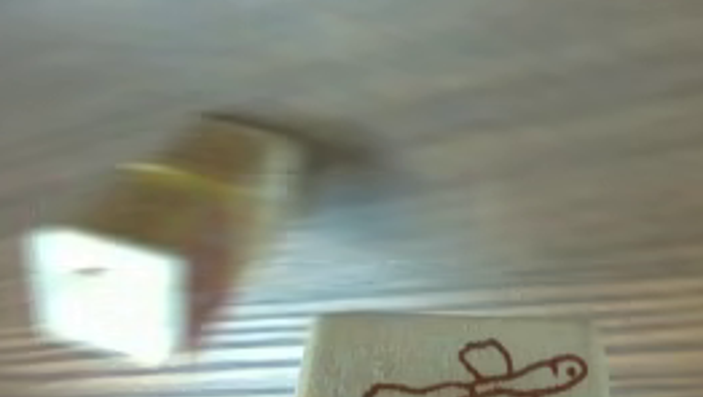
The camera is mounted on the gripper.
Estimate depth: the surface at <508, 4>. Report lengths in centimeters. approximately 19.0 centimeters
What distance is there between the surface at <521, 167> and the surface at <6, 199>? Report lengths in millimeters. approximately 159 millimeters
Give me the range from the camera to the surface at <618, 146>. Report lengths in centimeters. approximately 19.7 centimeters
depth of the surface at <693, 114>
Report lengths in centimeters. approximately 18.7 centimeters
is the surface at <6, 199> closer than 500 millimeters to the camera yep
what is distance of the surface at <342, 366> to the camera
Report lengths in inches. approximately 3.4 inches
